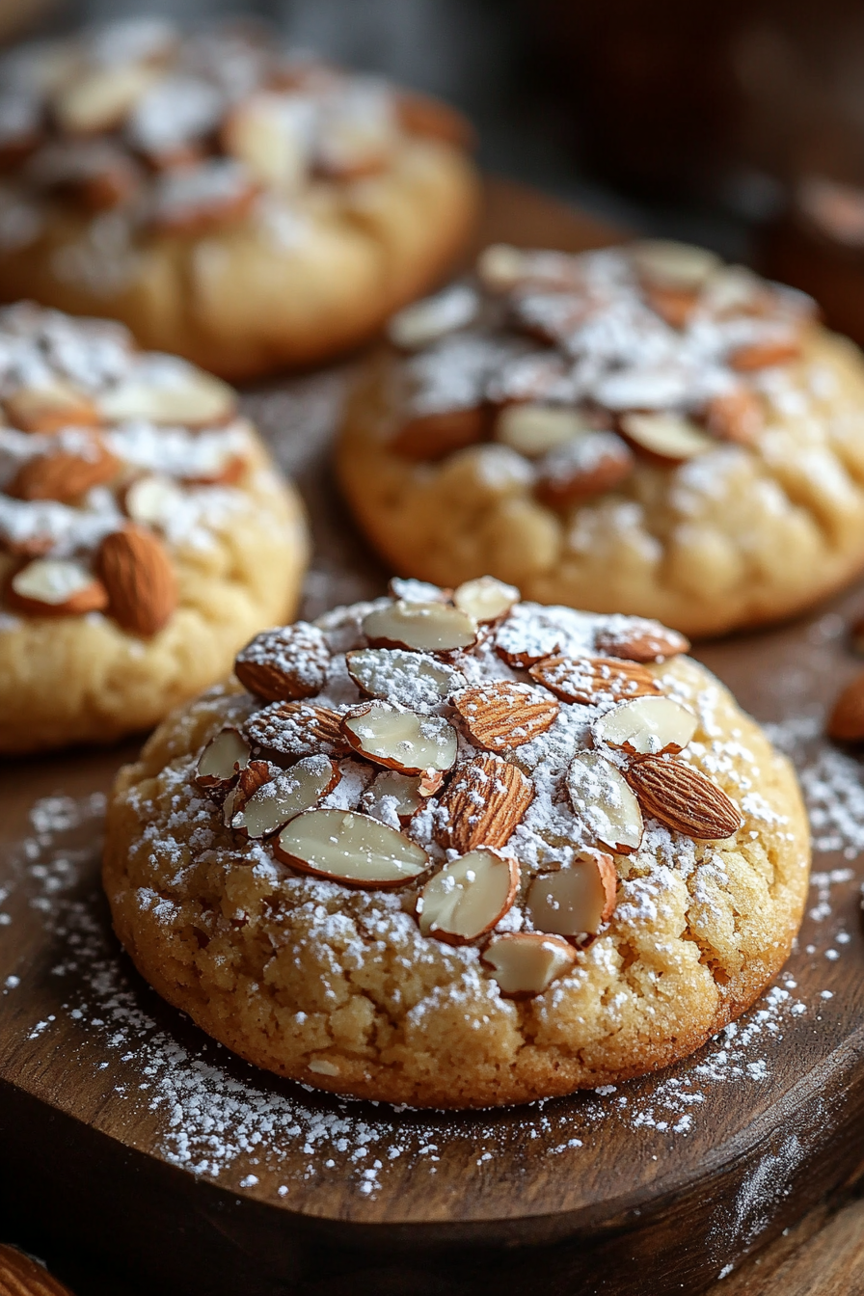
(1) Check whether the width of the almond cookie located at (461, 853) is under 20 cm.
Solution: yes
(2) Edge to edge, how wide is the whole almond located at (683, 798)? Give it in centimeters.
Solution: 0.8
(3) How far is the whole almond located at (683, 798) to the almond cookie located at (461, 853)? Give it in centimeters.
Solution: 3.0
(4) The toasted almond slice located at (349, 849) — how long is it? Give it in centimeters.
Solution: 1.9
